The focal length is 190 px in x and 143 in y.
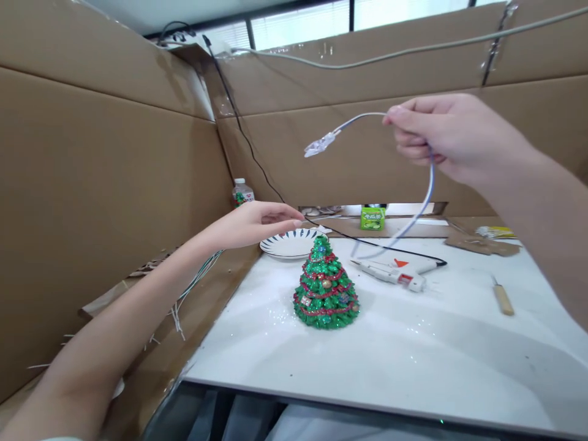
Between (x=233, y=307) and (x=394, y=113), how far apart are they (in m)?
0.41

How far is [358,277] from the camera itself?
1.213 ft

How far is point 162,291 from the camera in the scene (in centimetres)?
20.5

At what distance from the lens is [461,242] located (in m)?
0.45

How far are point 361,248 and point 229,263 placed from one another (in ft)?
1.04

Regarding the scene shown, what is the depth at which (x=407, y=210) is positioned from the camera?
676 millimetres

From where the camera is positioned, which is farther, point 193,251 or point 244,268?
point 244,268

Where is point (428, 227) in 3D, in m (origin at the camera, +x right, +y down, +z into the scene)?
(0.391, 0.028, 0.548)

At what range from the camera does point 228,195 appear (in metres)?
0.66

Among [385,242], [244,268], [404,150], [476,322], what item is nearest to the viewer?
[404,150]

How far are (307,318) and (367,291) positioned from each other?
12.4 centimetres

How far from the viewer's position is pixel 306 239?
21.80 inches

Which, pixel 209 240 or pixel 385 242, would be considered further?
pixel 385 242

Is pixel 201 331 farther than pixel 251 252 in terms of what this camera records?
No

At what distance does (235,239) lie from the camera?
0.21 m

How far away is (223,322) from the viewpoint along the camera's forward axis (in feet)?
0.96

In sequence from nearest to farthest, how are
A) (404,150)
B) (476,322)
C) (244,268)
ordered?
(404,150) < (476,322) < (244,268)

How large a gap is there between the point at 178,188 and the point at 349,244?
46.9 centimetres

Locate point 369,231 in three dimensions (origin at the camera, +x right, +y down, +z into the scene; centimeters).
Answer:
(22.9, 4.4, 56.9)

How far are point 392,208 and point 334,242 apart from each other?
12.65 inches

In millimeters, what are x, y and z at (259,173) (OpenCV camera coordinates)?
(-115, -209, 659)

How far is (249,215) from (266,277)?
24.1cm

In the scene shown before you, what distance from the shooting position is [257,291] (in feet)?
1.17
